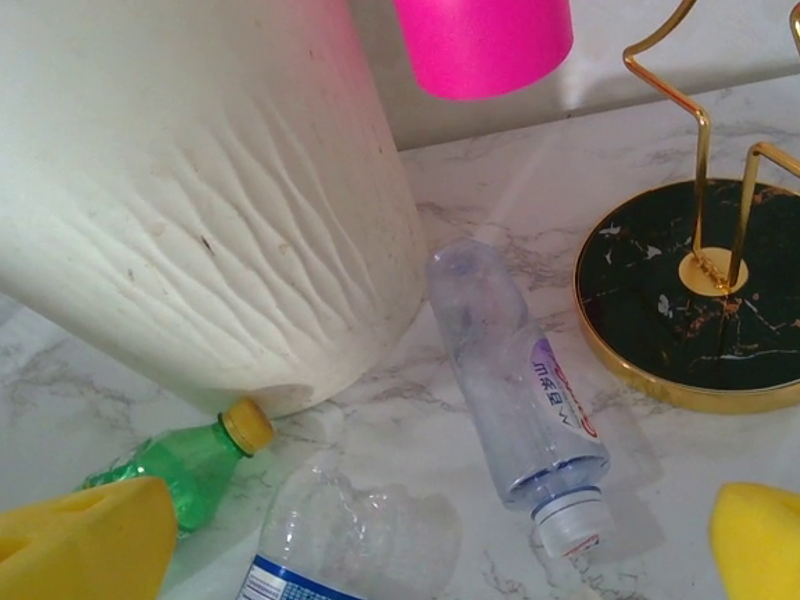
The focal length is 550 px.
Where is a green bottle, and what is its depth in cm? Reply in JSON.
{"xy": [189, 467], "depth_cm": 29.7}
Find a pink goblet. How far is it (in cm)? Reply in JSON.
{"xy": [482, 17], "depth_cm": 23.2}
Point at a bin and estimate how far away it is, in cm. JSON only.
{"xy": [189, 211], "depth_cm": 22.0}
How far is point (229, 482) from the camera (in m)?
0.336
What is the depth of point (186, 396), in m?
0.335
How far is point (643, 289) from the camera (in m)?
0.311
